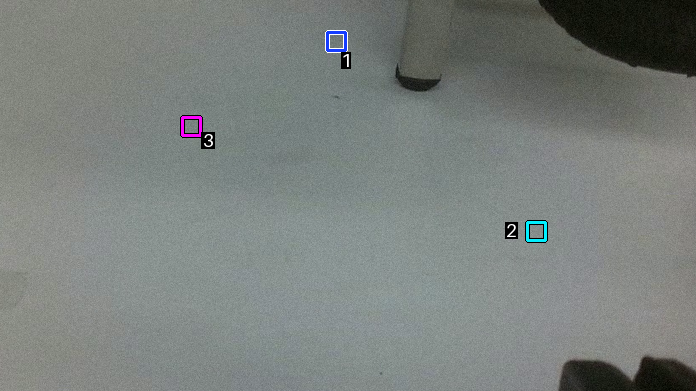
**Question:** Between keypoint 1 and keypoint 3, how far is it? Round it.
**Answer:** 4 inches

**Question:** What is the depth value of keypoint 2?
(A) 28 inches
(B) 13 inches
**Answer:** B

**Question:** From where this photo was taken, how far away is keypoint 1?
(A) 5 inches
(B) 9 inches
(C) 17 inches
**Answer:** C

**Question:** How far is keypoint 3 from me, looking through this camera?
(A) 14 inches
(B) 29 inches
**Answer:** A

